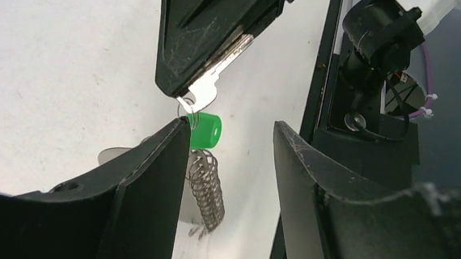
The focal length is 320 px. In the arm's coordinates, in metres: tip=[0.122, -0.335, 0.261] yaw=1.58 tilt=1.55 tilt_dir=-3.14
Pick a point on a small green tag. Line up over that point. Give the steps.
Small green tag: at (205, 130)
Going straight down, the gripper lands at: (215, 245)
Gap right in the picture ≈ -0.013 m
Gap up in the picture ≈ 0.014 m
Picture right, in the arm's axes = (cos(yaw), sin(yaw)) = (cos(1.58), sin(1.58)) = (-0.009, 1.000)
Picture up, in the arm's axes = (-sin(yaw), cos(yaw)) = (-1.000, -0.009)
Move = gap right × picture right + gap up × picture up = -0.013 × (-0.009, 1.000) + 0.014 × (-1.000, -0.009) = (-0.014, -0.013) m
New position = tip + move = (0.122, -0.335) + (-0.014, -0.013) = (0.108, -0.348) m
Distance to move = √((-0.014)² + (-0.013)²) = 0.019 m
Lined up already (within 0.02 m)? 0.019 < 0.02, so yes
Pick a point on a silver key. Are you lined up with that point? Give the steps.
Silver key: at (217, 70)
Going straight down, the gripper lands at: (215, 245)
Gap right in the picture ≈ -0.008 m
Gap up in the picture ≈ 0.036 m
Picture right, in the arm's axes = (cos(yaw), sin(yaw)) = (cos(1.58), sin(1.58)) = (-0.009, 1.000)
Picture up, in the arm's axes = (-sin(yaw), cos(yaw)) = (-1.000, -0.009)
Move = gap right × picture right + gap up × picture up = -0.008 × (-0.009, 1.000) + 0.036 × (-1.000, -0.009) = (-0.036, -0.008) m
New position = tip + move = (0.122, -0.335) + (-0.036, -0.008) = (0.086, -0.343) m
Distance to move = √((-0.036)² + (-0.008)²) = 0.037 m
Lined up (within 0.02 m)? 0.037 ≥ 0.02, so no
